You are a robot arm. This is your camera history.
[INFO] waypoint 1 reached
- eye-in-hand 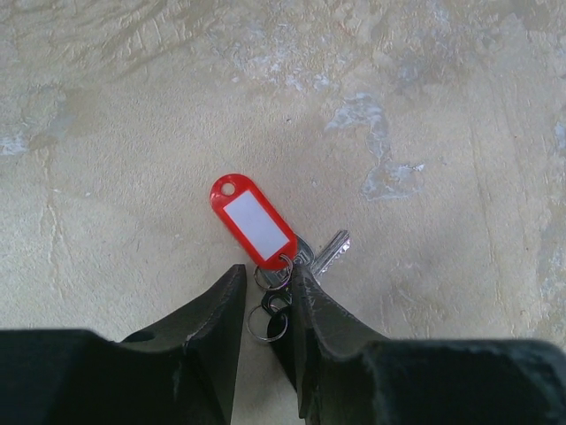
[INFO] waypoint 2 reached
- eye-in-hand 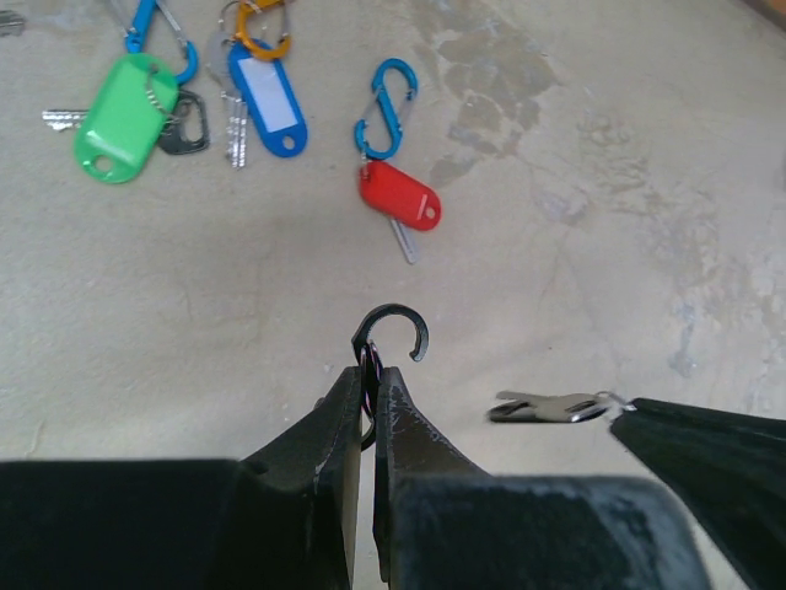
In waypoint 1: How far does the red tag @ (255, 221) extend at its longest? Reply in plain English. 1.9 in end to end.
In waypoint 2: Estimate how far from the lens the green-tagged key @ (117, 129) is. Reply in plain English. It's about 6.6 in away.
